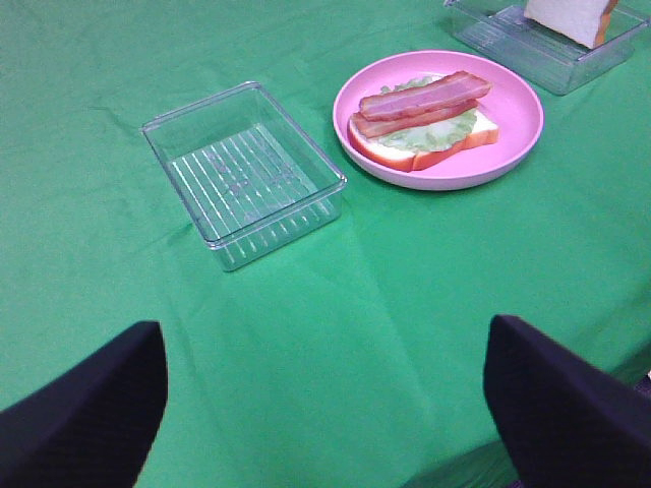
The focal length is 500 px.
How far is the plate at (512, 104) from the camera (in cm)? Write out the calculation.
Actual span ≈ 20.7 cm
Edge pixels: (334, 119), (543, 119)
Span in pixels = 543 − 334 = 209 px
Distance = focal length × actual span ÷ span in pixels = 500 × 20.7 ÷ 209 = 49.5 cm
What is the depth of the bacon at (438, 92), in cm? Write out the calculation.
Actual span ≈ 13.6 cm
Edge pixels: (362, 114), (485, 80)
Span in pixels = √((485 − 362)² + (114 − 80)²) = 128 px
Distance = focal length × actual span ÷ span in pixels = 500 × 13.6 ÷ 128 = 53.1 cm
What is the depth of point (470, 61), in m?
0.57
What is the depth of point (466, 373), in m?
0.36
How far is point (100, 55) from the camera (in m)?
0.70
